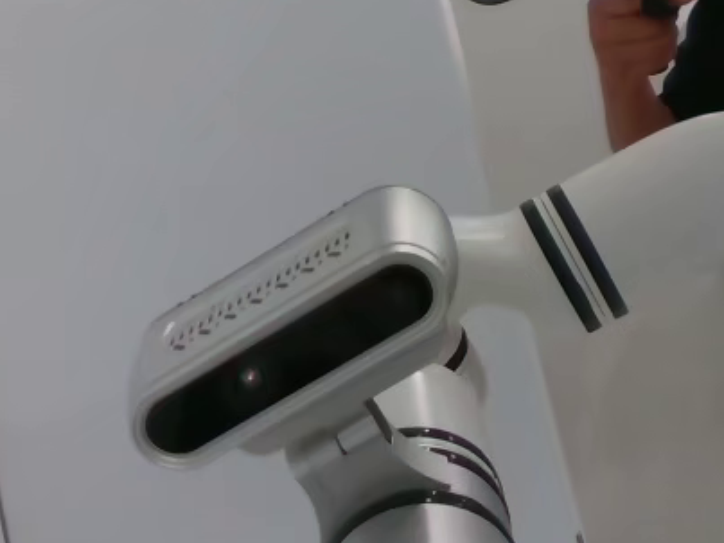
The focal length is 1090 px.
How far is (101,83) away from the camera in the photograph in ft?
2.663

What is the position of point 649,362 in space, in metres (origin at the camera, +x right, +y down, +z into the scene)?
(0.463, 0.146, 1.753)

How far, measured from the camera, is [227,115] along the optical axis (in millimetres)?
785

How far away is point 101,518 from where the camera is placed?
759mm

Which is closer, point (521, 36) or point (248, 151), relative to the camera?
point (248, 151)

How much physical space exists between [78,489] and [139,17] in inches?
13.46

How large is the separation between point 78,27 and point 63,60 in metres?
0.026

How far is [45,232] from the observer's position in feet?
2.647

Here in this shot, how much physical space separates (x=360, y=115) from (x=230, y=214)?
0.115 m

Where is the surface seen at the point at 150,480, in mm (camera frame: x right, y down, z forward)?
(-144, 143, 755)

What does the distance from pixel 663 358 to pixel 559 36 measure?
21.56 inches

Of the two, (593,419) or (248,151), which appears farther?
(593,419)

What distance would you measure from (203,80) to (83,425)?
25.8 centimetres

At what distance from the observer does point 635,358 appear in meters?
1.764

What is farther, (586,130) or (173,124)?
(586,130)

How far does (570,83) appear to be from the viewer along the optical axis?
5.732ft

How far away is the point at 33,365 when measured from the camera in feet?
2.598

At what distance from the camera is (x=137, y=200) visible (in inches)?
31.16

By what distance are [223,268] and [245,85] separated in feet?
0.436

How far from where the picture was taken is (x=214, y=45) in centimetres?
79.4

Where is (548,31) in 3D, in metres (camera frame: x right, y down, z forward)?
(0.303, -0.389, 1.762)
